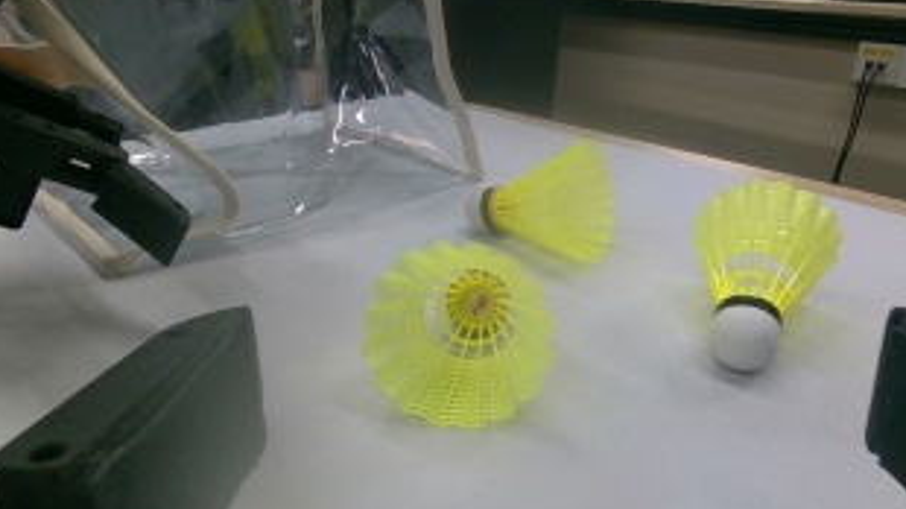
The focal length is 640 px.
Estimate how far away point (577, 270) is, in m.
0.332
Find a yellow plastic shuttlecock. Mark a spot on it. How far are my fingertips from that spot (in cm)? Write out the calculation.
Where the fingertips would meet: pixel (557, 334), depth ≈ 11.2 cm
Yellow plastic shuttlecock: pixel (460, 320), depth ≈ 25.6 cm
Forward = object depth - fingertip depth = 25.6 - 11.2 = 14.4 cm
Right of the fingertips ≈ -2.8 cm
Down from the fingertips ≈ 0.5 cm
Distance = sqrt(forward^2 + right^2 + down^2) = sqrt(14.4^2 + (-2.8)^2 + 0.5^2) = 14.7 cm
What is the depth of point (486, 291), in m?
0.254
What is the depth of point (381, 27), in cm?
39.4
